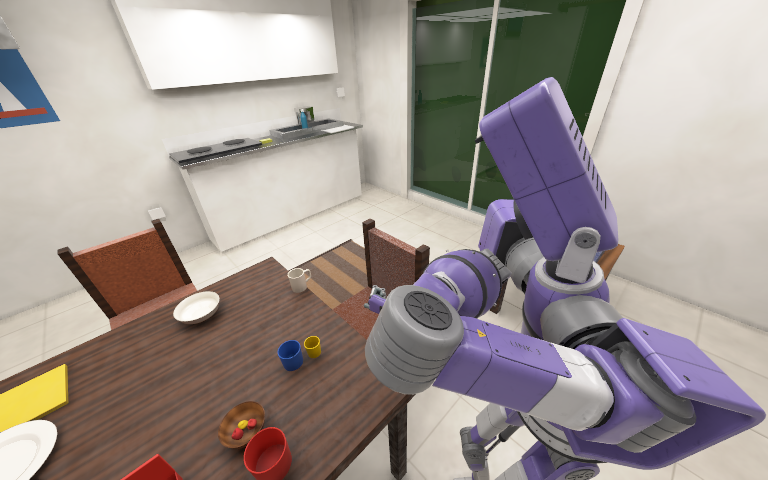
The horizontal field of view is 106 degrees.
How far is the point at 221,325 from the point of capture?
4.106ft

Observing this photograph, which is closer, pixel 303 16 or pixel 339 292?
pixel 339 292

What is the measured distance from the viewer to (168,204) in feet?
9.387

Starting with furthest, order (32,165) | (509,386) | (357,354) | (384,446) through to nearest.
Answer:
(32,165) > (384,446) > (357,354) > (509,386)

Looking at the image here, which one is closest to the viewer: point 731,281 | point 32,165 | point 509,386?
point 509,386

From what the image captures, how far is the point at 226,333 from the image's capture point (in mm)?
1214

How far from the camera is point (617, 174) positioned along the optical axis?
2.228m

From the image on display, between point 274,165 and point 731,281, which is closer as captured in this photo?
point 731,281

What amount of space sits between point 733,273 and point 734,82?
1.232 metres

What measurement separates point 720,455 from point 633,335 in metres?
1.916

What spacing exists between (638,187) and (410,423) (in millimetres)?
2309

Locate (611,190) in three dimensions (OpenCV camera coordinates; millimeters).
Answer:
(1793, -390, 2297)

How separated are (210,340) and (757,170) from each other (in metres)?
3.093

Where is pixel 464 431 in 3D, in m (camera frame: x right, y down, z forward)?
(0.301, 0.715, 1.089)

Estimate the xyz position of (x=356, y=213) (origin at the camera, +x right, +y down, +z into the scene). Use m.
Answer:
(-0.348, -0.336, 3.690)

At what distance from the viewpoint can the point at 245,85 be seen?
294.4 cm

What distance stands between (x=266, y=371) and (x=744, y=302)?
120.30 inches

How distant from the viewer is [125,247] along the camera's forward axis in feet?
5.284

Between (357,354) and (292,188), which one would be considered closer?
(357,354)

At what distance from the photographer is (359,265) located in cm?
274.0

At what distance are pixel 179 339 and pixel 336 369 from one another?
0.686 meters

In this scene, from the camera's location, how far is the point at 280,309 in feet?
4.323

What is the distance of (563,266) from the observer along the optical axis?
440mm
